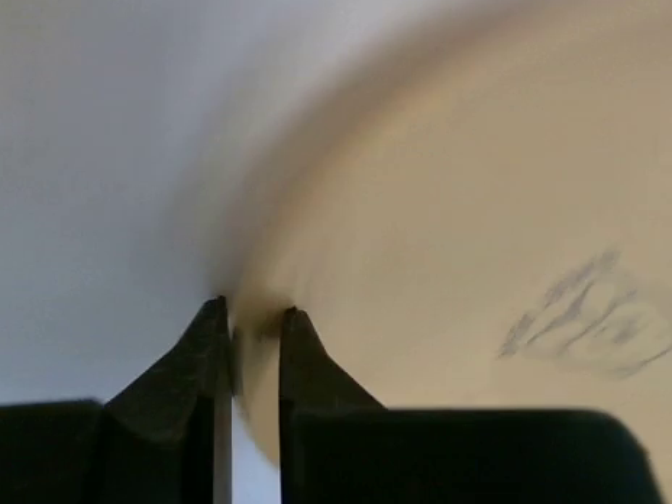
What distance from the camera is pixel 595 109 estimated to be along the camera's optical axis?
0.13m

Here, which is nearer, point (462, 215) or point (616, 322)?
point (462, 215)

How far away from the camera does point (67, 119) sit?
0.344ft

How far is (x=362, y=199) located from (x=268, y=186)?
0.072 feet

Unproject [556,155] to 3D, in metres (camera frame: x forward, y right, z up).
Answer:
(0.131, 0.050, 0.022)

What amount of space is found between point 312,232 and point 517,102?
53 mm

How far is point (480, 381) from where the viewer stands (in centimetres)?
17.6

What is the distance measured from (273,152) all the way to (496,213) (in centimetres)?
5.6

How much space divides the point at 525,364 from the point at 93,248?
0.415 feet

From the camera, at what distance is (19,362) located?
14.7 centimetres

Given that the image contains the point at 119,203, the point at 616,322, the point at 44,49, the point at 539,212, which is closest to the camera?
the point at 44,49

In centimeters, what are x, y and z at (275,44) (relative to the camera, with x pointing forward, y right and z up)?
(10.2, -1.1, 3.8)

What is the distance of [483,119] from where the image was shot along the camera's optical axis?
12.2 centimetres

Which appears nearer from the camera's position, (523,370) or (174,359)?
(174,359)

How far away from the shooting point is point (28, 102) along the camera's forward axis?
0.334 feet

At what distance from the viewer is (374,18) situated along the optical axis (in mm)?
107

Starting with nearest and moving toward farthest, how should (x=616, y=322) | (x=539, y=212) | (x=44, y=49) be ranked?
(x=44, y=49) < (x=539, y=212) < (x=616, y=322)

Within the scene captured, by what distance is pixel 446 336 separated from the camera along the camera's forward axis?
16.2 centimetres

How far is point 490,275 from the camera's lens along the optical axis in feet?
0.49

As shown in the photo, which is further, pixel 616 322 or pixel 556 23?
pixel 616 322

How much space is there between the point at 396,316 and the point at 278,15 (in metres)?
0.09

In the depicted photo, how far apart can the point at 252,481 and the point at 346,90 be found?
0.13 m

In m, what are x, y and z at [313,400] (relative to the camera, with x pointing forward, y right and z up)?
(0.086, -0.004, -0.023)
